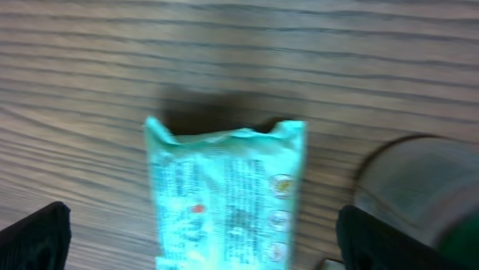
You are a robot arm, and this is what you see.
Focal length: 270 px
Give me the depth of the green packet.

Approximately 13.3 cm.

Looking at the image, how far left or right of the fingertips is the green packet?

For the green packet: 0.8 cm right.

